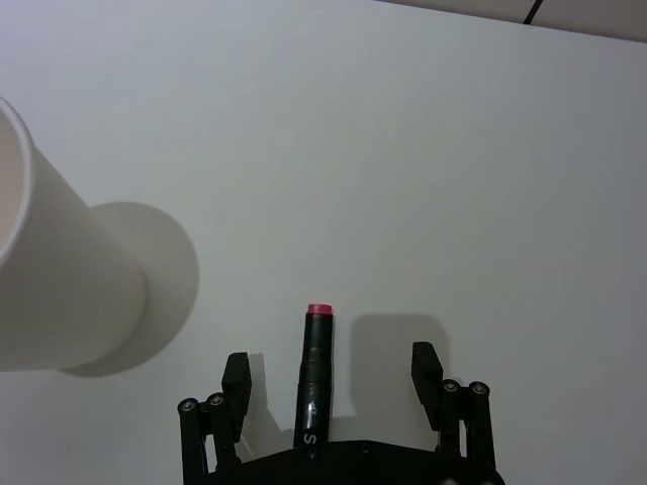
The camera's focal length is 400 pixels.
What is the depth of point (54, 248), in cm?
11.6
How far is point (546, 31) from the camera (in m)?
0.282
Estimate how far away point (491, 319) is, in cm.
21.7
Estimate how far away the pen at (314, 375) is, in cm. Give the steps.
Physical size ≈ 1.6 cm
Endpoints: (299, 375), (332, 377)
Size in the image = √((332 − 299)² + (377 − 375)²) = 33 px
Depth = focal length × physical size / size in the image = 400 × 1.6 / 33 = 19.4 cm
